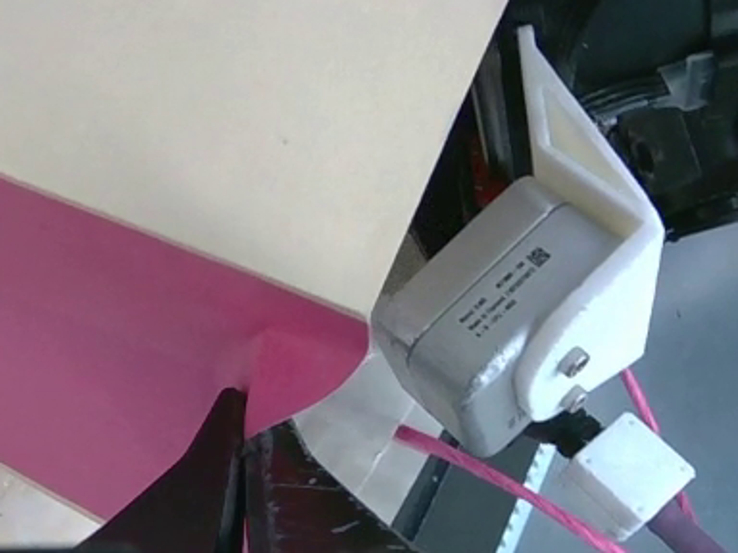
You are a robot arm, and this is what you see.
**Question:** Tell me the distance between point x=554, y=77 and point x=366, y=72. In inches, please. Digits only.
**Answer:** 2.3

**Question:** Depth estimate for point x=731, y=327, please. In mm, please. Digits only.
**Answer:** 688

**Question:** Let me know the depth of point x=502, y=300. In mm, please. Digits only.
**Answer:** 151

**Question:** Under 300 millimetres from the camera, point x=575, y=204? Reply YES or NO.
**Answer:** YES.

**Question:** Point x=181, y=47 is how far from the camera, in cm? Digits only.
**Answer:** 11.6

